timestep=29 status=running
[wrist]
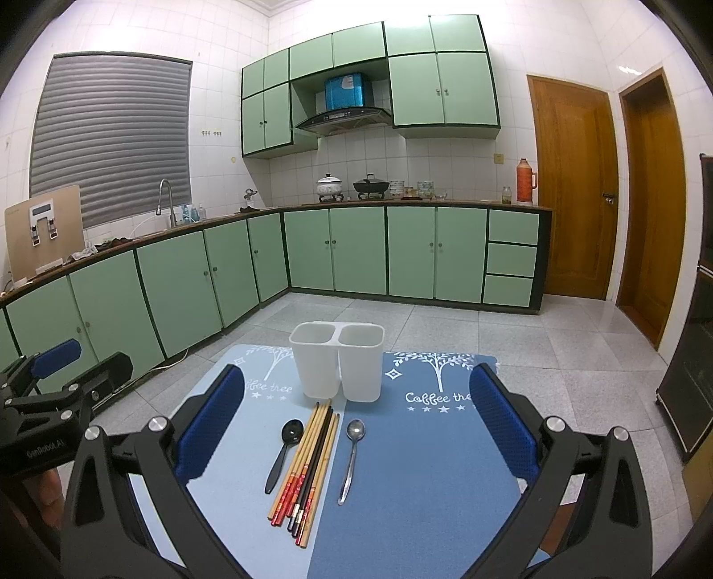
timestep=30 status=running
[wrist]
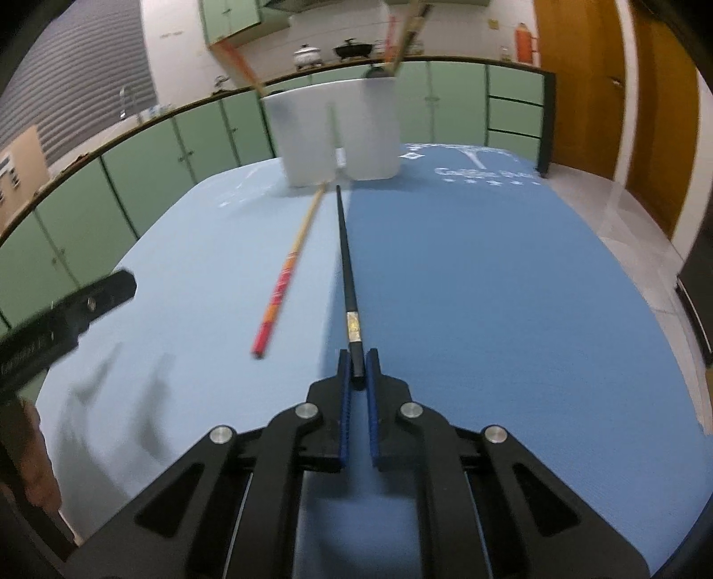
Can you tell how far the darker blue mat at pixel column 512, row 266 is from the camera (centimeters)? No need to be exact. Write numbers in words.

seventeen centimetres

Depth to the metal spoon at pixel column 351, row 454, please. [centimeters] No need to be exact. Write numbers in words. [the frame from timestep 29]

thirty-four centimetres

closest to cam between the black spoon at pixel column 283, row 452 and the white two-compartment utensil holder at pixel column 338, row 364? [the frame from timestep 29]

the black spoon

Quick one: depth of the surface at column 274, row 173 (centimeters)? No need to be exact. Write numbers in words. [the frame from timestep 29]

two hundred seventy-six centimetres

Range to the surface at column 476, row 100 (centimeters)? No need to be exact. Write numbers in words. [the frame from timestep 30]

one hundred twenty-eight centimetres

